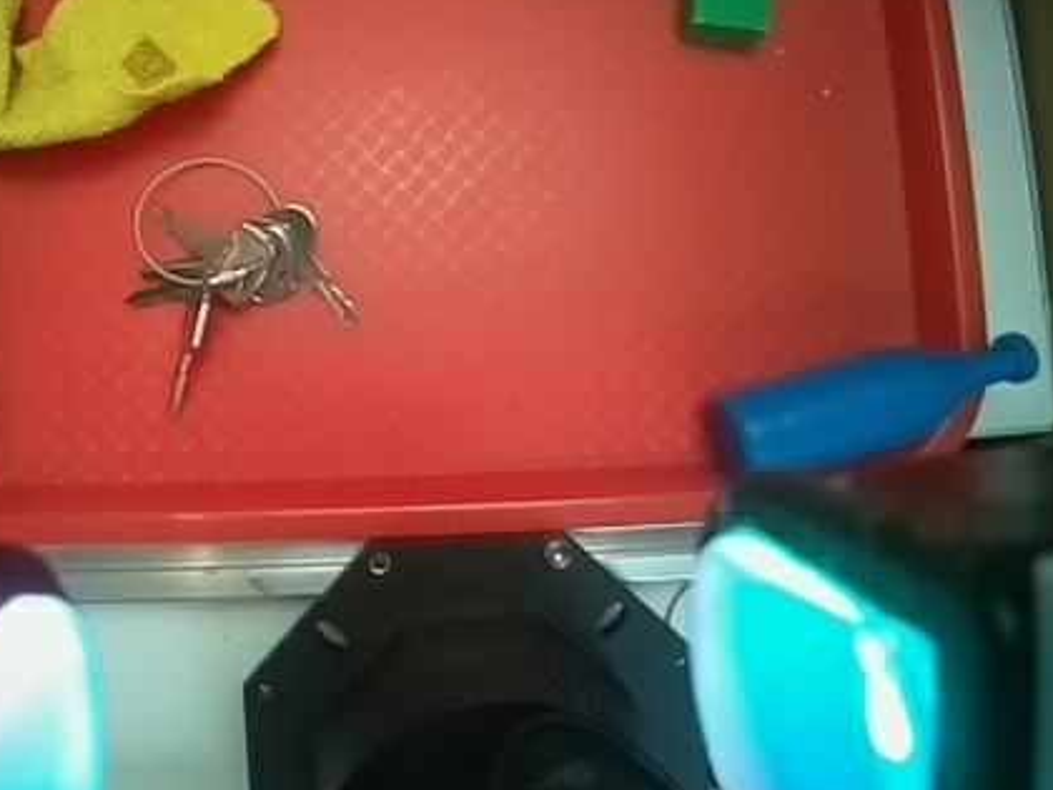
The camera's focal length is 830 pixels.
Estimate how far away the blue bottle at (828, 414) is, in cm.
28.4
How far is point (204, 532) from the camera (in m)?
0.278
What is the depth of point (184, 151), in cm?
29.9
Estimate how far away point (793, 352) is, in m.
0.298
